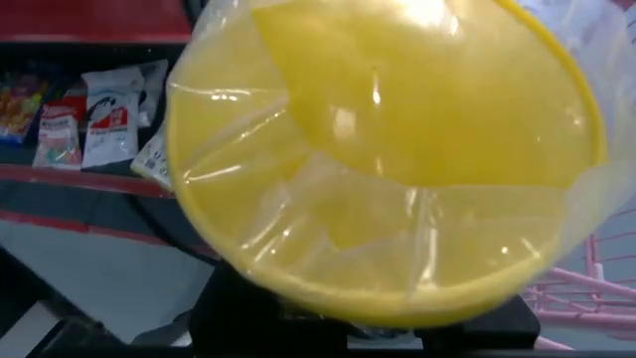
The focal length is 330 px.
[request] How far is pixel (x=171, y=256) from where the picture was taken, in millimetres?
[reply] 1197
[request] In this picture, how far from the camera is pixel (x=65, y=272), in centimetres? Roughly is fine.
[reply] 126
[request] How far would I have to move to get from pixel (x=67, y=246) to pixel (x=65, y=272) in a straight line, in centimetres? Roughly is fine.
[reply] 10
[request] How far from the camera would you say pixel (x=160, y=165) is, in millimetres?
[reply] 650
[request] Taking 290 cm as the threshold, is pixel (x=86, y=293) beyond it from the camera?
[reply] No
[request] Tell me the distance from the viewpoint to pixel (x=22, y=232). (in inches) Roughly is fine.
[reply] 53
